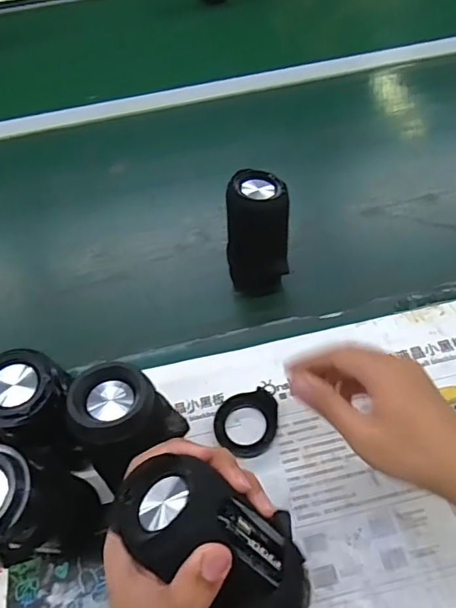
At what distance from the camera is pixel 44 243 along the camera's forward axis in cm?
104.5

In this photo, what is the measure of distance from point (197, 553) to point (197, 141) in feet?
2.803

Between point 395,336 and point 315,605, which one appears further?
point 395,336

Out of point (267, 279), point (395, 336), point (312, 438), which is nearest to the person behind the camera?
point (312, 438)

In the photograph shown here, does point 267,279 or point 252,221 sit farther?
point 267,279

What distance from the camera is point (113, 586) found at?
30.2 cm

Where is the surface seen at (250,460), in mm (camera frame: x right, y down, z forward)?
(21, 149, 457)

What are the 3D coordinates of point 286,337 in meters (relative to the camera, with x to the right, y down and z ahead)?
(0.066, 0.038, 0.536)

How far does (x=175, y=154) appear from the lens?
97.7cm

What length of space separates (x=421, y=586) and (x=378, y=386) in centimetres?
17.9

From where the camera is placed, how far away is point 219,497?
0.288 meters

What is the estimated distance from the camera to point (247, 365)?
1.702ft

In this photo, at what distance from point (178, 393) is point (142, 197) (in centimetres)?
58.8

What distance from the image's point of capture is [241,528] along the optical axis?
293mm

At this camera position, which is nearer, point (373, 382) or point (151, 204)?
point (373, 382)

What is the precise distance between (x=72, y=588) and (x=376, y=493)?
0.275m

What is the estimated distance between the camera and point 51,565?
0.426m

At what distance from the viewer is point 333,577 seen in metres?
0.398

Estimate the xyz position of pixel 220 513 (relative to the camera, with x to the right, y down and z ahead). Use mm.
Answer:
(-4, 122, 283)

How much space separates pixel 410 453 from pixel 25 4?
139.2 centimetres

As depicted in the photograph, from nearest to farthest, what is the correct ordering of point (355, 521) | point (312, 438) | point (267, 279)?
point (355, 521) → point (312, 438) → point (267, 279)

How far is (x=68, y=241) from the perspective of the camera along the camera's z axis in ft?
3.390

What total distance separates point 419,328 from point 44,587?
43.7 centimetres
